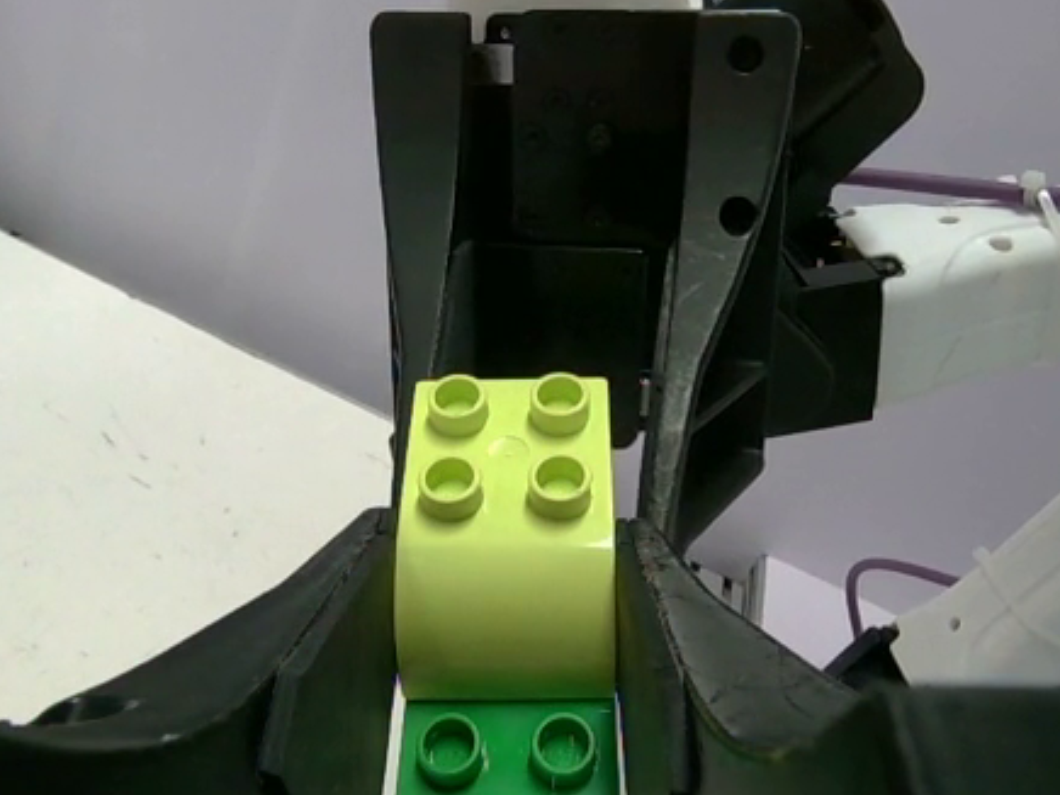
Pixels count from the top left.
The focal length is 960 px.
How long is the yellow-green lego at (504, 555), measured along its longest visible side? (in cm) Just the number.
5.0

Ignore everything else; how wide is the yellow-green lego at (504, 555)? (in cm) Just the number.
3.1

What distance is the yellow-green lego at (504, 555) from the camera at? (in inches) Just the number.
5.3

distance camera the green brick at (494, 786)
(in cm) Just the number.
13.0

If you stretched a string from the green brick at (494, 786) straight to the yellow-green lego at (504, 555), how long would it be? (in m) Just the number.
0.031

